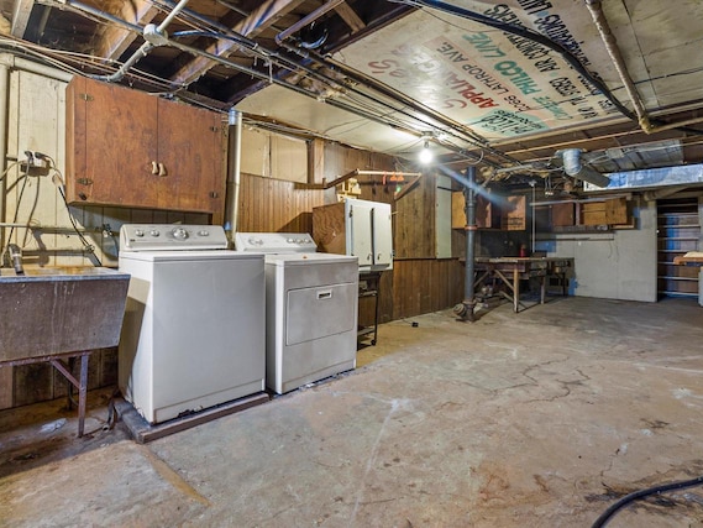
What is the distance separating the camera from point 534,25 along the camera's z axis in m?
2.14

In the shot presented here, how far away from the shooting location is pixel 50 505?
1.54 metres

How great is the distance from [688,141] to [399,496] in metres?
5.26

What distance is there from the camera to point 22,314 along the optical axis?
1.70m

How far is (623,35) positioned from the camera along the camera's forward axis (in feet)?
7.26

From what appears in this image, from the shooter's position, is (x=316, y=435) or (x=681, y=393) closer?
(x=316, y=435)

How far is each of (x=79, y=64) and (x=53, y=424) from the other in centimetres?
244

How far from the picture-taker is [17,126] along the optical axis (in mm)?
2416

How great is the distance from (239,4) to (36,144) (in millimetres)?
1676

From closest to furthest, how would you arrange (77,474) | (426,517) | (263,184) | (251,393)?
(426,517) → (77,474) → (251,393) → (263,184)

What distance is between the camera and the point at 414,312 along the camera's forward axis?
5634 millimetres

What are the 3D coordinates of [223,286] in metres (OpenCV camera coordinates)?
(-0.83, 0.14, 2.37)

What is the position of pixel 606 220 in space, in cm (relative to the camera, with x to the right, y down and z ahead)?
(523, -89, 750)

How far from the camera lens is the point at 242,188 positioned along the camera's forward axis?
3565mm

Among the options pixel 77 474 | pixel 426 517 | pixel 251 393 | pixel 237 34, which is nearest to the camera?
pixel 426 517

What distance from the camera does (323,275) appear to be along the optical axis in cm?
293

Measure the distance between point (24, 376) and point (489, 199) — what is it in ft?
21.9

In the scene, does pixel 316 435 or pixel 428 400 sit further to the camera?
pixel 428 400

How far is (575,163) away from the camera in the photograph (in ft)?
14.9

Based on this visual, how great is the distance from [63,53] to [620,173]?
671 centimetres

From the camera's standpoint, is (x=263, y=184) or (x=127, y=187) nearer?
(x=127, y=187)

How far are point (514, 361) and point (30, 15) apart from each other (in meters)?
4.45

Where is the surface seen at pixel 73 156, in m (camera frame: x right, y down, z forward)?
(-1.73, -0.67, 2.26)
